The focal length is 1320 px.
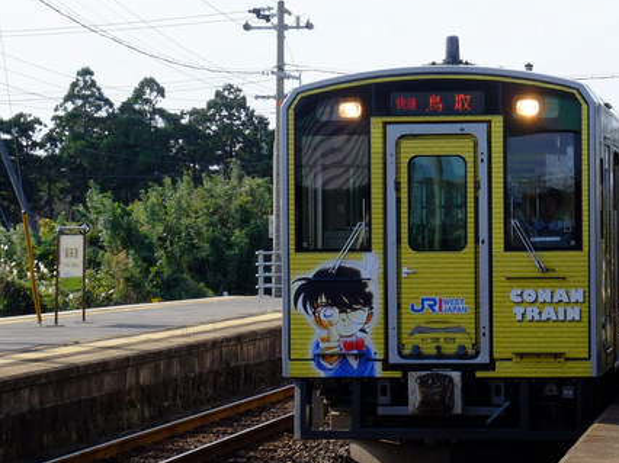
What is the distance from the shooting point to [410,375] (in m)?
9.20

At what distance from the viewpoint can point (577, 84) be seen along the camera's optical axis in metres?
9.21

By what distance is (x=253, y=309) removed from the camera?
81.8 feet

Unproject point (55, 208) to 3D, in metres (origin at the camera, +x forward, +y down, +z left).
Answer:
(71.49, -1.26, 13.72)

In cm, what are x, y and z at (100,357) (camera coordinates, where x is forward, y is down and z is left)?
(1404, 134, 221)

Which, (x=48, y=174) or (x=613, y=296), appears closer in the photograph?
(x=613, y=296)

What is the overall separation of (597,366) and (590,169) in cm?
139

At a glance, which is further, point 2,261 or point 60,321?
point 2,261

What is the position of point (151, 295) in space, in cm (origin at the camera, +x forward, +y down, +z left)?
(3902, 188, 465)

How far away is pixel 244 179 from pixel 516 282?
37134 mm

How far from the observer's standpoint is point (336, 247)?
9.40 metres

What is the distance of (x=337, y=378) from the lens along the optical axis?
944 cm

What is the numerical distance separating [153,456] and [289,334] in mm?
3273

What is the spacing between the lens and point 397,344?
928 cm

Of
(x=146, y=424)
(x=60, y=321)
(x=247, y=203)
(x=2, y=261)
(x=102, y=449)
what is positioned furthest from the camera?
(x=247, y=203)

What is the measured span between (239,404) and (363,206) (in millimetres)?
6884

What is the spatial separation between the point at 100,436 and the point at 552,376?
6.01 meters

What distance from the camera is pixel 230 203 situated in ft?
146

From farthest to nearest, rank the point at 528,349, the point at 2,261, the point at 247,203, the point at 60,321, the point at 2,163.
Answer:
the point at 2,163, the point at 247,203, the point at 2,261, the point at 60,321, the point at 528,349

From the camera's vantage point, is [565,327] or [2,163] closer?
[565,327]

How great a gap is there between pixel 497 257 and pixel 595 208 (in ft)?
2.50

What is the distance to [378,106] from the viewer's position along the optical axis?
30.7 ft

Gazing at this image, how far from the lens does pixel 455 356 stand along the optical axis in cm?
923
